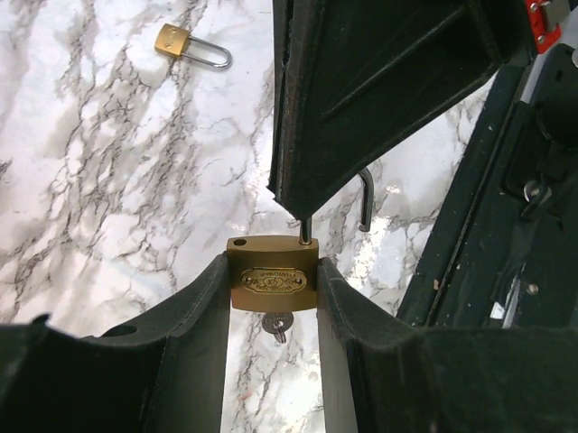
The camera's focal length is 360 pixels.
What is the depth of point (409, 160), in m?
0.359
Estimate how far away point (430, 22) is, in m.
0.097
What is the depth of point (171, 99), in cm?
34.4
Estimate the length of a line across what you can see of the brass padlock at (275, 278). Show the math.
Real size ~ 3.3 cm
Endpoints: (271, 236), (279, 312)
Size in the image = sqrt((279 - 271)**2 + (312 - 236)**2) = 76 px
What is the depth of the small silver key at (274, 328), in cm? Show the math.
Real size ~ 1.2 cm
Endpoints: (263, 328), (288, 328)
Size in the image = 288 - 263 = 25 px
Depth = focal length * real size / size in the image = 360 * 1.2 / 25 = 17.3 cm
